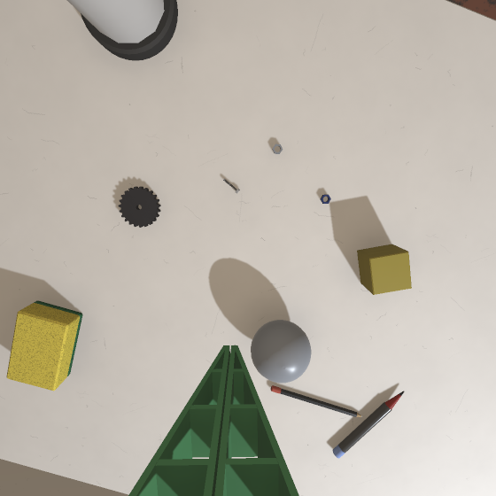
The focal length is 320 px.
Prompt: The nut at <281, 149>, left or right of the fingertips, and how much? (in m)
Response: right by 0.044 m

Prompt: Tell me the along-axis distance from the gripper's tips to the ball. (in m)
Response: 0.148 m

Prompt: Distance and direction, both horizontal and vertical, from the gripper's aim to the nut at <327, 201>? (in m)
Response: right by 0.096 m, up by 0.069 m

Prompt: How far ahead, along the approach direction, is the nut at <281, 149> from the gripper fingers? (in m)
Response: 0.204 m

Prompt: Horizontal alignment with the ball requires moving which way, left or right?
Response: right

